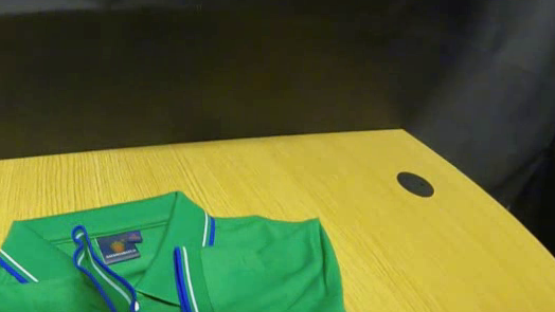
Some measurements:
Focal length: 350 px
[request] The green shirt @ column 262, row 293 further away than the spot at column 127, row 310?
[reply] yep
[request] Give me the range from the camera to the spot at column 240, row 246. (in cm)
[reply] 22.7 cm
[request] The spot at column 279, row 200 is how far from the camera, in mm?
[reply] 301 mm
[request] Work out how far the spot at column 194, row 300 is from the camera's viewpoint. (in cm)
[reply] 17.9 cm
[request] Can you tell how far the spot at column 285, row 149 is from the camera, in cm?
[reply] 39.8 cm
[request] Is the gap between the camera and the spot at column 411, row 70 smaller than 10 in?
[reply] nope
